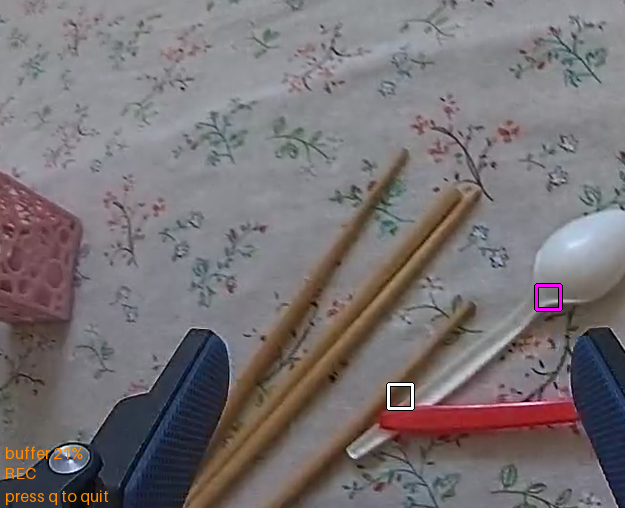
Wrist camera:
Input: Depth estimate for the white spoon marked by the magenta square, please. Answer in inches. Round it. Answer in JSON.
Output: {"answer_in": 9}
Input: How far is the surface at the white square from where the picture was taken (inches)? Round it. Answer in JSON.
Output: {"answer_in": 10}
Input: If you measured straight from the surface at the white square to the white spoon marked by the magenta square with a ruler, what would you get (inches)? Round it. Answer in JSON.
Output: {"answer_in": 3}
